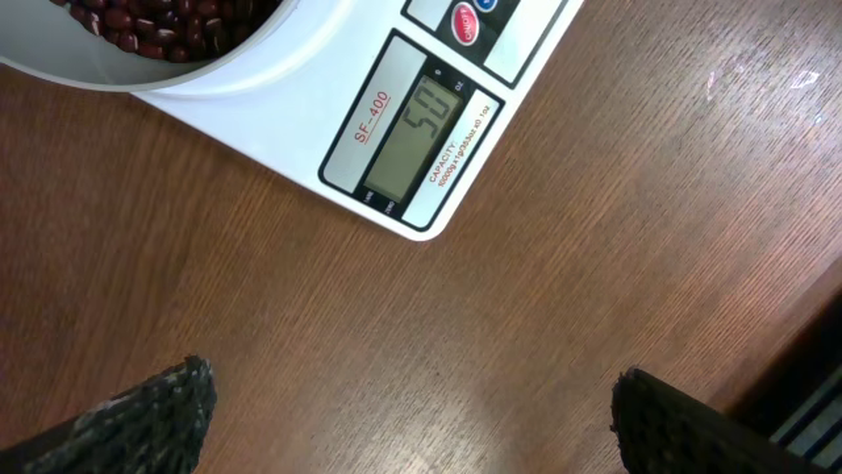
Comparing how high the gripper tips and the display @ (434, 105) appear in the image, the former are lower.
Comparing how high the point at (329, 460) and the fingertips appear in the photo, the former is lower.
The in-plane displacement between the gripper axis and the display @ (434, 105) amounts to 6 millimeters to the right and 43 millimeters up.
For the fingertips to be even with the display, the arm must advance 114 millimeters.
